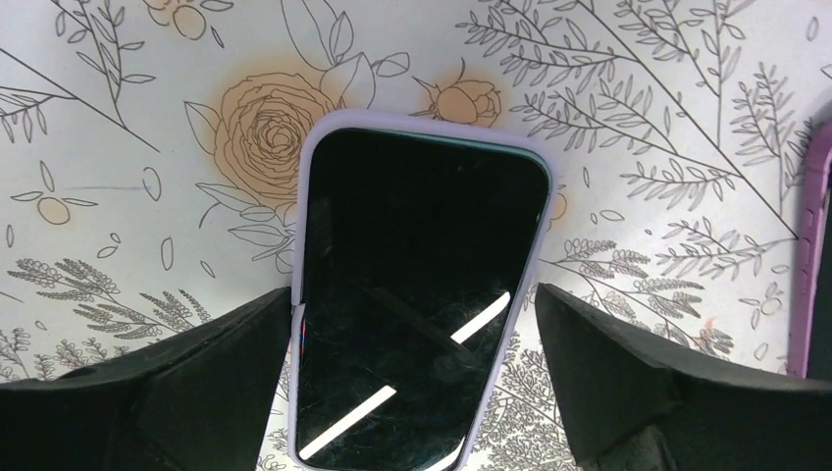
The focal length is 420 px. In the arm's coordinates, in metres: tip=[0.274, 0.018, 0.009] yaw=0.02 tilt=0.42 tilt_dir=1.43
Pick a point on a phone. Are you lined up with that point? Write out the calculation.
Phone: pixel (426, 191)
Going straight down, the gripper lands at: (411, 293)
Offset right in the picture ≈ 0.004 m
Offset up in the picture ≈ 0.040 m
Picture right, in the arm's axes = (cos(yaw), sin(yaw)) = (cos(0.02), sin(0.02)) = (1.000, 0.020)
Picture up, in the arm's axes = (-sin(yaw), cos(yaw)) = (-0.020, 1.000)
Move = offset right * picture right + offset up * picture up = 0.004 * (1.000, 0.020) + 0.040 * (-0.020, 1.000) = (0.003, 0.040) m
Target = tip + move = (0.274, 0.018) + (0.003, 0.040) = (0.277, 0.058) m
Length of the move = sqrt(0.003^2 + 0.040^2) = 0.040 m
Lined up (within 0.02 m)? 0.040 >= 0.02, so no
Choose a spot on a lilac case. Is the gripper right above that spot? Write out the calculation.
Lilac case: pixel (347, 118)
Going straight down, the gripper lands at: (411, 293)
Offset right in the picture ≈ -0.019 m
Offset up in the picture ≈ 0.060 m
Picture right, in the arm's axes = (cos(yaw), sin(yaw)) = (cos(0.02), sin(0.02)) = (1.000, 0.020)
Picture up, in the arm's axes = (-sin(yaw), cos(yaw)) = (-0.020, 1.000)
Move = offset right * picture right + offset up * picture up = -0.019 * (1.000, 0.020) + 0.060 * (-0.020, 1.000) = (-0.020, 0.060) m
Target = tip + move = (0.274, 0.018) + (-0.020, 0.060) = (0.254, 0.078) m
Length of the move = sqrt((-0.020)^2 + 0.060^2) = 0.063 m
Lined up (within 0.02 m)? 0.063 >= 0.02, so no
